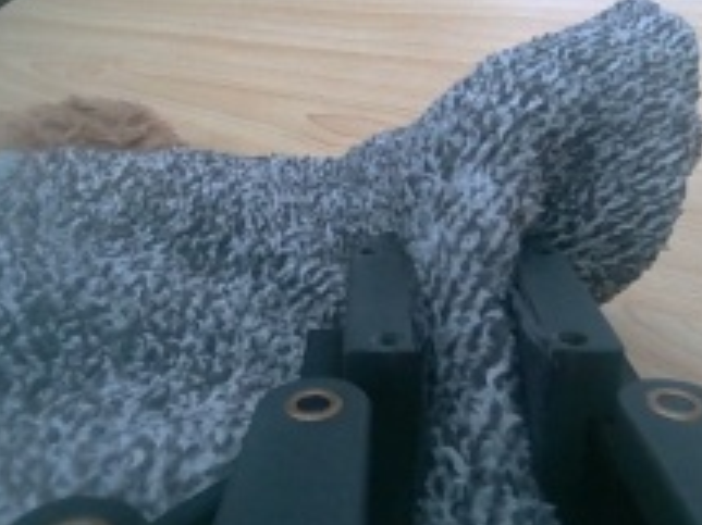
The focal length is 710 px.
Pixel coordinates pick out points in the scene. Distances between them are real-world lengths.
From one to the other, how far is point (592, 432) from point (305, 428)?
0.102ft

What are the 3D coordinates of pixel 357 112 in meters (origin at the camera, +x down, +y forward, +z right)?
(-0.063, 0.295, 0.003)

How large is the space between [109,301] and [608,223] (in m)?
0.08

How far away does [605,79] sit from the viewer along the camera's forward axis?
3.86 inches

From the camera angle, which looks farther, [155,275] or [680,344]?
[680,344]

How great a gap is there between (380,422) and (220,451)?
0.095 ft

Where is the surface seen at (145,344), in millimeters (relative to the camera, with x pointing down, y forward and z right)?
(13, 116, -33)

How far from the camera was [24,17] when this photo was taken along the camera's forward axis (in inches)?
19.09

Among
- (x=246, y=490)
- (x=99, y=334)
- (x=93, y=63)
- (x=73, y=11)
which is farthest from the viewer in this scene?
(x=73, y=11)

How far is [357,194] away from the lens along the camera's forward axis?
0.395 ft

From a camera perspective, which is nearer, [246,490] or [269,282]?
[246,490]

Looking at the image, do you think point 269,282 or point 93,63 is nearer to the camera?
point 269,282

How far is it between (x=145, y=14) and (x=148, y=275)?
34.8 cm

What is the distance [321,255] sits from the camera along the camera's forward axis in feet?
0.38

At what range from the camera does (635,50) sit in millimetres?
100

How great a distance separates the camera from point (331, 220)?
12.1 cm

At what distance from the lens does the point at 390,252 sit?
100mm

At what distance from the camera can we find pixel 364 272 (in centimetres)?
9.4

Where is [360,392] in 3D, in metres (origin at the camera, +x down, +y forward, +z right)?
(0.013, 0.074, 0.001)

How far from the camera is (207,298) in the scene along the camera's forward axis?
0.394 feet

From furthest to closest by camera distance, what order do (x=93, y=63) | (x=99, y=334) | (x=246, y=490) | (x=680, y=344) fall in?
(x=93, y=63), (x=680, y=344), (x=99, y=334), (x=246, y=490)

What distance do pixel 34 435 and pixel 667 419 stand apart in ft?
0.28

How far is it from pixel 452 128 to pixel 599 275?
0.04 metres
